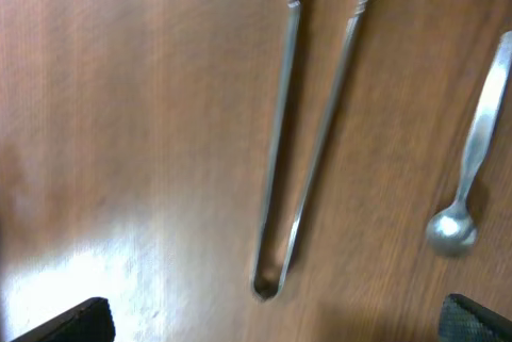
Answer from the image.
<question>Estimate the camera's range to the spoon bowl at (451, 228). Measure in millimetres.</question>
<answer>213</answer>
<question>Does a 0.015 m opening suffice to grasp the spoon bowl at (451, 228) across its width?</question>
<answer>no</answer>
